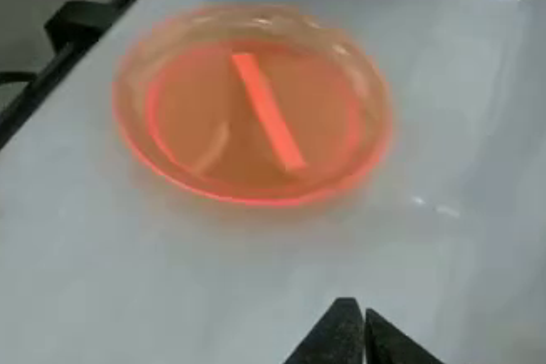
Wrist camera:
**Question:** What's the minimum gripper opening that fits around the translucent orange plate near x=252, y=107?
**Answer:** 157 millimeters

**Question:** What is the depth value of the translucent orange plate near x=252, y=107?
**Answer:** 312 millimeters

